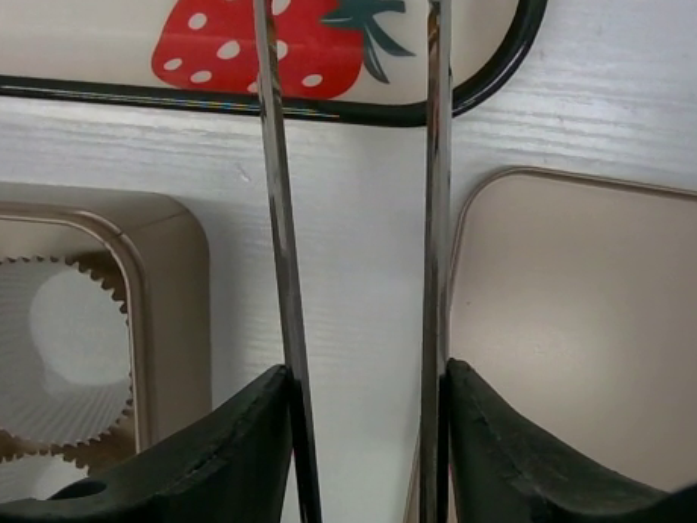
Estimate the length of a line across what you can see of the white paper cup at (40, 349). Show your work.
True size ≈ 6.9 cm
Endpoints: (40, 259), (40, 443)
Size in the image = 443 - 259 = 184 px
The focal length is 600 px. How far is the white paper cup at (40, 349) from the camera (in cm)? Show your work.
Distance = focal length · true size / size in the image = 600 · 6.9 / 184 = 22.5 cm
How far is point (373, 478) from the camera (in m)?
0.248
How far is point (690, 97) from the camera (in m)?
0.203
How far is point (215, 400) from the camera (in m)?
0.242
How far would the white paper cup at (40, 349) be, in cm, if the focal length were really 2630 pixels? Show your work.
Distance = focal length · true size / size in the image = 2630 · 6.9 / 184 = 98.6 cm
